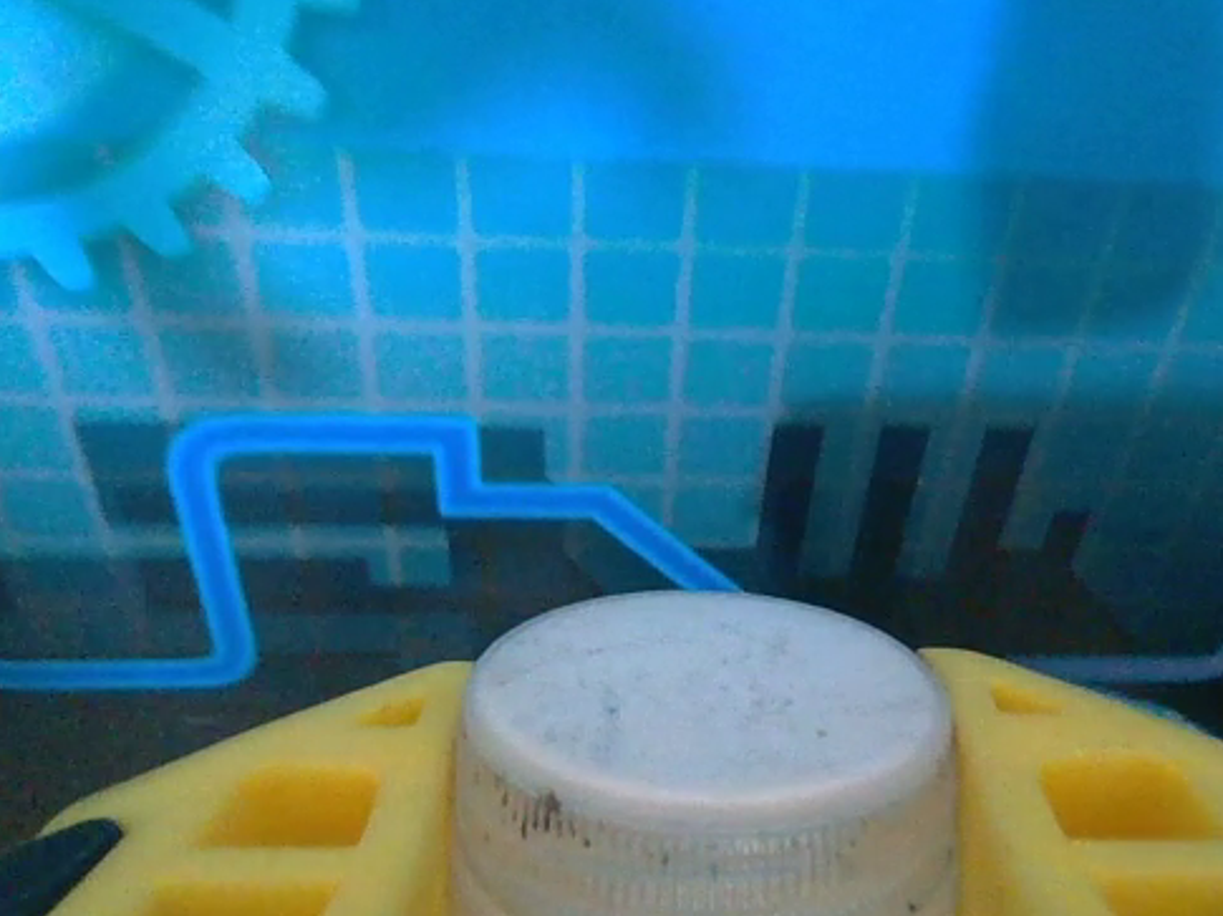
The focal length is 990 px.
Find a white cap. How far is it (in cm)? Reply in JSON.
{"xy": [692, 763], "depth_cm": 7.0}
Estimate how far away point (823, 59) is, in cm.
30.7
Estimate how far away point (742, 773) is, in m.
0.069
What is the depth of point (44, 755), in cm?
46.0
